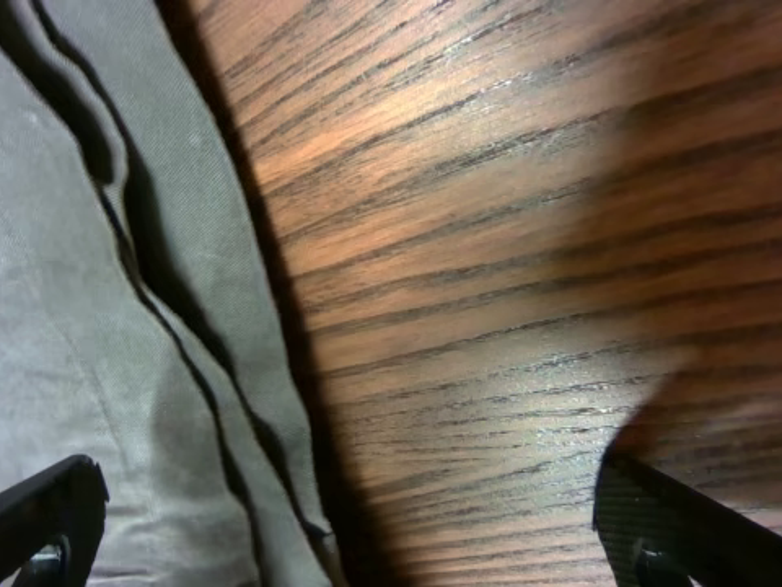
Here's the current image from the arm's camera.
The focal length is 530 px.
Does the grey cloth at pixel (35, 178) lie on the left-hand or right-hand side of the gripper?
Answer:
left
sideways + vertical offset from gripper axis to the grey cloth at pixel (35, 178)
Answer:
2.6 inches left, 1.9 inches up
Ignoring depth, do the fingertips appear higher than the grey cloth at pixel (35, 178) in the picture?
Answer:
no
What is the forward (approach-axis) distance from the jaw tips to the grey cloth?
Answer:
1.4 inches
